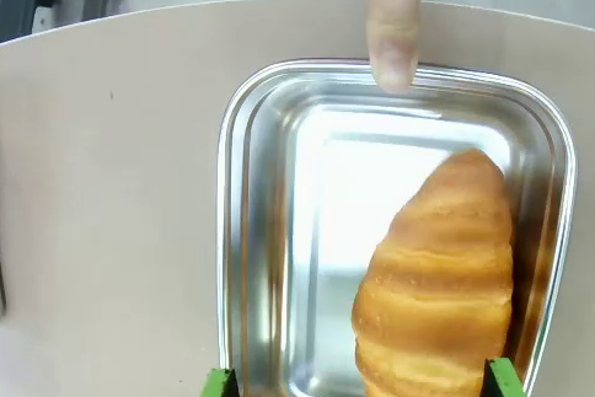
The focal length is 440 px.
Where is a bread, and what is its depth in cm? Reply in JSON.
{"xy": [438, 300], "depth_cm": 17.0}
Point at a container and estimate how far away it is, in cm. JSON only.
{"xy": [232, 256], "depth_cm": 17.2}
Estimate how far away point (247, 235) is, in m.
0.179
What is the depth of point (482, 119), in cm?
17.9
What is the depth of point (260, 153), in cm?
17.4
